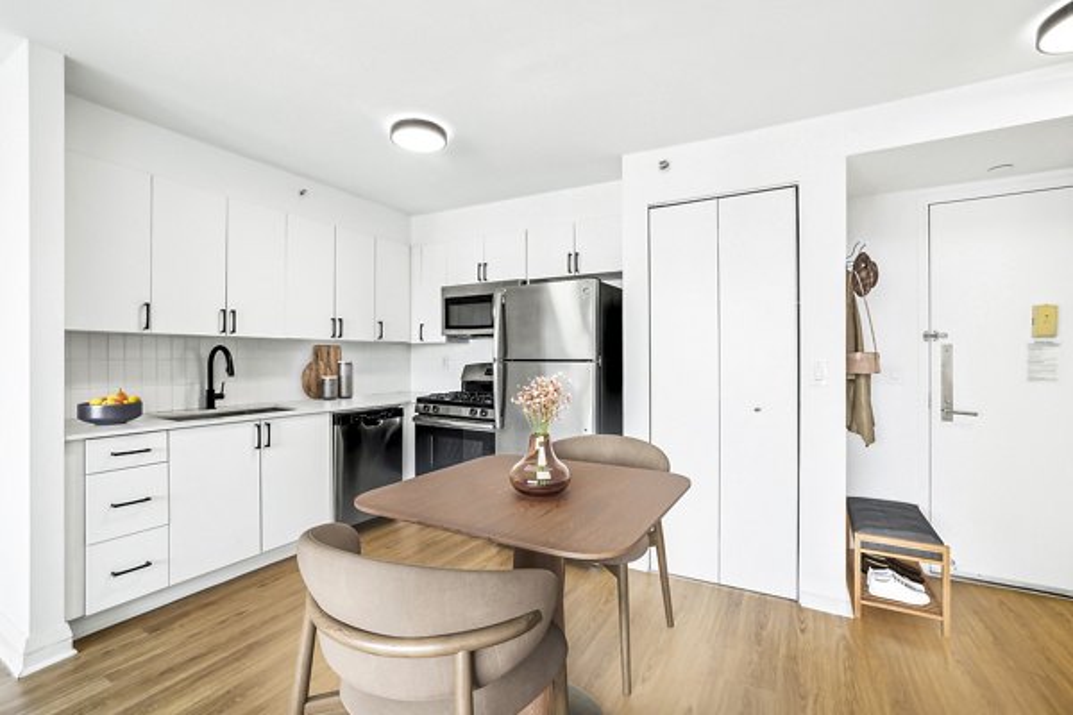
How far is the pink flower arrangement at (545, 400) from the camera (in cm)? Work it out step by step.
Edge pixels: (542, 375), (542, 434)
Actual span: about 18.8 cm
Span in the image = 434 - 375 = 59 px
Focal length: about 480 px
Distance = focal length * actual span / span in the image = 480 * 18.8 / 59 = 152.9 cm
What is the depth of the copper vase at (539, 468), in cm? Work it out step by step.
Edge pixels: (538, 433), (538, 496)
Actual span: about 19.7 cm
Span in the image = 496 - 433 = 63 px
Distance = focal length * actual span / span in the image = 480 * 19.7 / 63 = 150.1 cm
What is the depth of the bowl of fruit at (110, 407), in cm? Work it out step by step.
Edge pixels: (79, 419), (141, 398)
Actual span: about 31.5 cm
Span in the image = sqrt((141 - 79)^2 + (419 - 398)^2) = 65 px
Distance = focal length * actual span / span in the image = 480 * 31.5 / 65 = 232.6 cm
